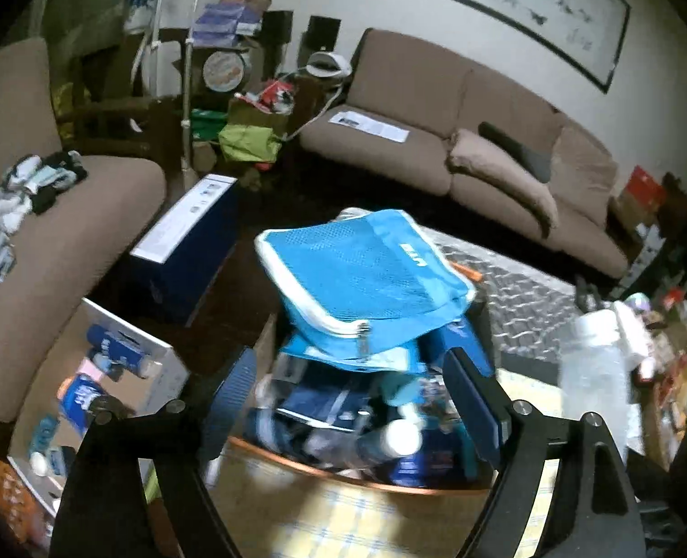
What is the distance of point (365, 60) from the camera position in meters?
1.181

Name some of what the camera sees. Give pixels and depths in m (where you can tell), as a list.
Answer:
- navy carton (183, 250): 0.620 m
- blue mesh pouch (365, 278)
- bottle (596, 368)
- orange-rimmed box (351, 479): 0.173 m
- open cardboard box (138, 391): 0.391 m

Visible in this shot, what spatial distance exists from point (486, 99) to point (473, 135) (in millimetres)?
421

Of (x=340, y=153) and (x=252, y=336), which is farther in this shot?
(x=340, y=153)

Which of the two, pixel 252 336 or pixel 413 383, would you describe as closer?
pixel 413 383

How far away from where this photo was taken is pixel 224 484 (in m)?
0.209

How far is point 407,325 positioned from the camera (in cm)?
25.3

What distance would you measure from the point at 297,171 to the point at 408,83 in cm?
80.0

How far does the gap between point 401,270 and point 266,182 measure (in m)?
1.084

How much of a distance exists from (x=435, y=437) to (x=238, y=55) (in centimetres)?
158.8

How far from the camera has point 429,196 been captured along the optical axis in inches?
40.23

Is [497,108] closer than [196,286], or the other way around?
[196,286]

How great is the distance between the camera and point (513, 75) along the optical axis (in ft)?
3.701

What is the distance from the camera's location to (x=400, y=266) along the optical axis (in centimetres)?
31.5

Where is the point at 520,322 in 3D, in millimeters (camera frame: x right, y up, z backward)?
(345, -87, -466)

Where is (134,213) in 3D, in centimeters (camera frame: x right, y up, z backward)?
(-48.1, 14.8, -50.0)

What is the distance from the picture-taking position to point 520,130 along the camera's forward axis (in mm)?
1196

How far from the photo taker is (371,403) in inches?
8.12
